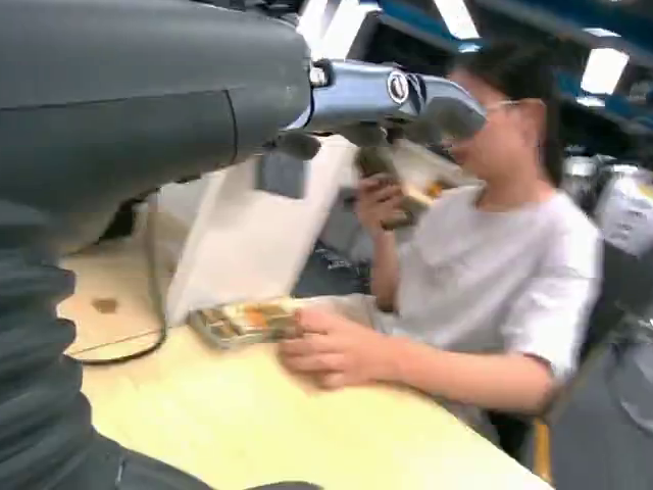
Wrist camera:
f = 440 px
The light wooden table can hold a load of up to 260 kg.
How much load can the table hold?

The table can hold up to 260 kg.

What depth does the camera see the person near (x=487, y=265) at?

It's roughly 0.641 m from the lens.

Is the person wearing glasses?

Yes, the person is wearing glasses.

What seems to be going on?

Someone handling items at a table

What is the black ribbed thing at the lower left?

Part of the robot

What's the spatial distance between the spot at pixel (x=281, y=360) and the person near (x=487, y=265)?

About 0.344 m.

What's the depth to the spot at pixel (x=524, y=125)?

It's 0.612 m away.

